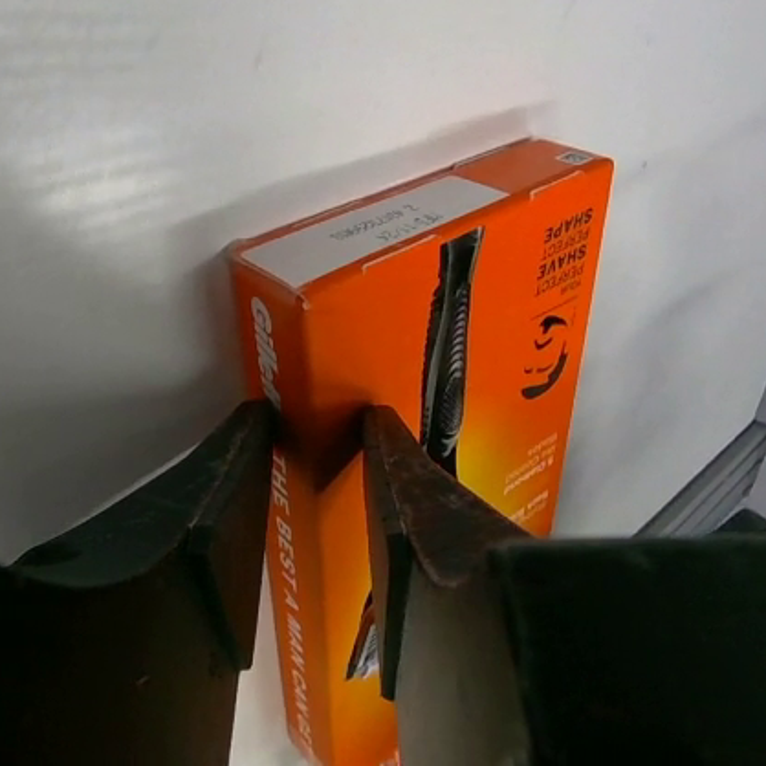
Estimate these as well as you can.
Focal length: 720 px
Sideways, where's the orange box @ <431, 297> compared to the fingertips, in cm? My estimate is 2.3 centimetres right.
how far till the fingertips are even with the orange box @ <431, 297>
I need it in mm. 12 millimetres or so.
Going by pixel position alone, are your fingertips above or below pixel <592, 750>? In the frame, the fingertips are above pixel <592, 750>.
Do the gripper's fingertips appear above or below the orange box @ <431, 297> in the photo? In the photo, the gripper's fingertips are below the orange box @ <431, 297>.
